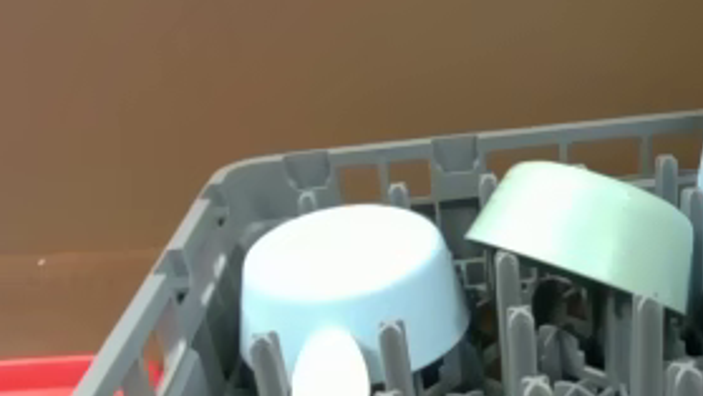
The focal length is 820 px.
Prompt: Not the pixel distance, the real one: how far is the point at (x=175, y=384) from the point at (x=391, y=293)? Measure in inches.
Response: About 4.2 inches apart.

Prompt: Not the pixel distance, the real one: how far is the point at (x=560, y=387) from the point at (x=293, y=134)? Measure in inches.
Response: About 13.0 inches apart.

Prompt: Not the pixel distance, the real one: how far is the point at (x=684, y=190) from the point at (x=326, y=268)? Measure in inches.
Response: About 9.0 inches apart.

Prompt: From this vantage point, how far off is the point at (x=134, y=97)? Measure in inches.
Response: Depth: 25.5 inches.

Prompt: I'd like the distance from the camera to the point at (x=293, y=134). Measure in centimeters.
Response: Looks like 63.6 centimeters.

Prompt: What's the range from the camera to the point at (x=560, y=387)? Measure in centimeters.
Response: Somewhere near 36.8 centimeters.

